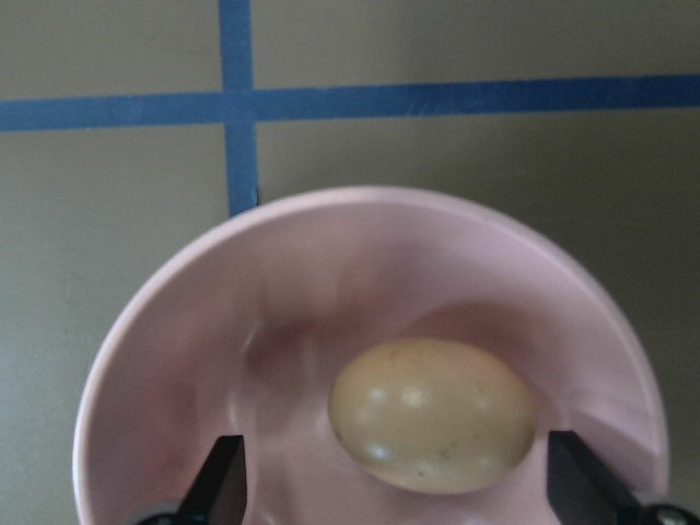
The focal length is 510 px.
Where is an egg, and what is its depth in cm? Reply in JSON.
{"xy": [433, 415], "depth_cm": 13.3}
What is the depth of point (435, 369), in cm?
13.7
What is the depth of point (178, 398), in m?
0.145
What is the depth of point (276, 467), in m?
0.167
